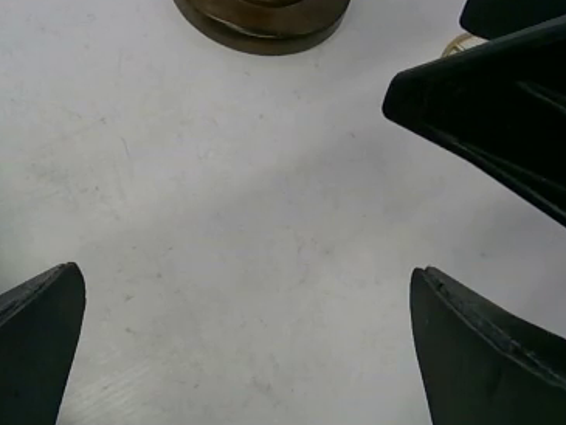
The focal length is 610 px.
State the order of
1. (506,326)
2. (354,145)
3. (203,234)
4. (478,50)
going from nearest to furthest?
1. (506,326)
2. (478,50)
3. (203,234)
4. (354,145)

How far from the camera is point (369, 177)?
0.459m

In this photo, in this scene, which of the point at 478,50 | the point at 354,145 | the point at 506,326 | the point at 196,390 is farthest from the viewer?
the point at 354,145

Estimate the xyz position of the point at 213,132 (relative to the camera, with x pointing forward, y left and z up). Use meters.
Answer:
(0.446, 0.051, 0.058)

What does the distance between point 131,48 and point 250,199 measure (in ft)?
0.496

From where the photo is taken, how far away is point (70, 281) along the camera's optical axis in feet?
0.453

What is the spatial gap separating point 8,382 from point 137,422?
0.881 feet

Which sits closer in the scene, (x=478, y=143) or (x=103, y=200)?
(x=478, y=143)

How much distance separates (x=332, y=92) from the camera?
48.4 centimetres

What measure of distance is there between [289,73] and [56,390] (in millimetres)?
385

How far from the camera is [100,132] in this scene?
0.426 metres

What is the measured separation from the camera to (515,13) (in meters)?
0.234

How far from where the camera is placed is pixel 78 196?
0.404 meters

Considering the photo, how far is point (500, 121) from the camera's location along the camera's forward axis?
0.155 meters

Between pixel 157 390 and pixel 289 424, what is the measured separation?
83 mm

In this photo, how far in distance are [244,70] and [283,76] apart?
1.22 inches

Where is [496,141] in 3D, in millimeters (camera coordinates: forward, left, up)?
(158, -55, 18)

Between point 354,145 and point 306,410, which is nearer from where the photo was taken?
point 306,410

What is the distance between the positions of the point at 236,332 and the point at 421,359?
0.849 feet

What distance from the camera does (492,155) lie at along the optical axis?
160 mm

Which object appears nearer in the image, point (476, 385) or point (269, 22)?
point (476, 385)

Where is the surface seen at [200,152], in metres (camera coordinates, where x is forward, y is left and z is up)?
(0.436, 0.059, 0.043)

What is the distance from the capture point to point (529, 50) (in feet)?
0.470
